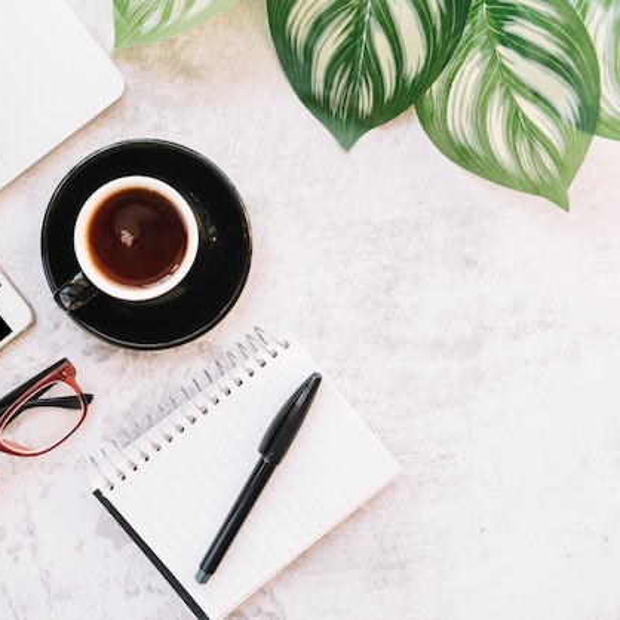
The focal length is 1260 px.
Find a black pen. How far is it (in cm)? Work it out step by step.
Position in the image: (261, 470)
Edge pixels: (199, 582), (316, 373)
Span in pixels = sqrt((316 - 199)^2 + (582 - 373)^2) = 240 px
True span: about 14.0 cm
Distance from the camera = focal length * true span / span in pixels = 1260 * 14.0 / 240 = 73.5 cm
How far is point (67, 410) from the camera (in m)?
0.765
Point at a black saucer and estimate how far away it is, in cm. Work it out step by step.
Position in the image: (206, 269)
Edge pixels: (100, 150), (206, 330)
Span in pixels = sqrt((206 - 100)^2 + (330 - 150)^2) = 209 px
True span: about 12.2 cm
Distance from the camera = focal length * true span / span in pixels = 1260 * 12.2 / 209 = 73.6 cm
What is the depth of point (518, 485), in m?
0.777
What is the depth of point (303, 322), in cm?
76.9
